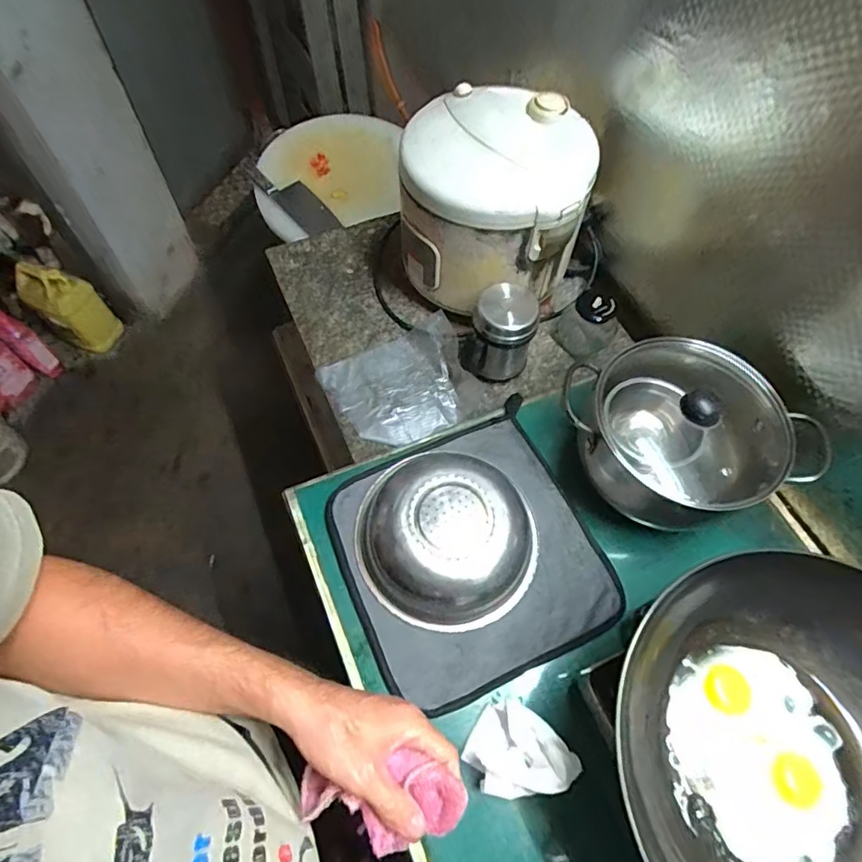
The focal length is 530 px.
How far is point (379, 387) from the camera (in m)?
0.752
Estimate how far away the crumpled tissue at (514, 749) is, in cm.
52.1
